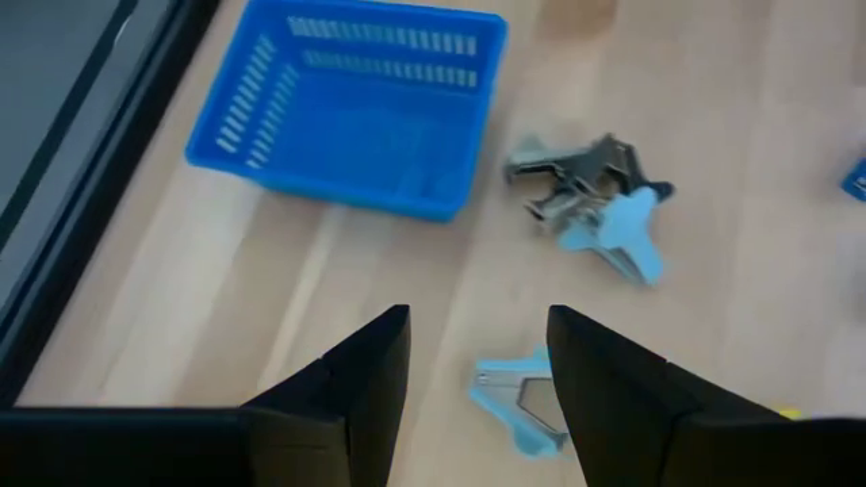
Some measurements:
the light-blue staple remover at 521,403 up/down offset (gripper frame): Down: 100 mm.
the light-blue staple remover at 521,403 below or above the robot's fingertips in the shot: Below.
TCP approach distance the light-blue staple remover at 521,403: 91 mm.
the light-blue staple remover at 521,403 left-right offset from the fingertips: Right: 34 mm.
